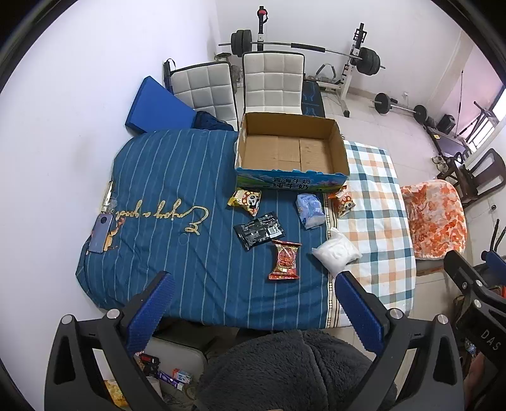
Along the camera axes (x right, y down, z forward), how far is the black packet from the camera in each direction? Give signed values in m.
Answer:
(0.027, 0.042, 0.569)
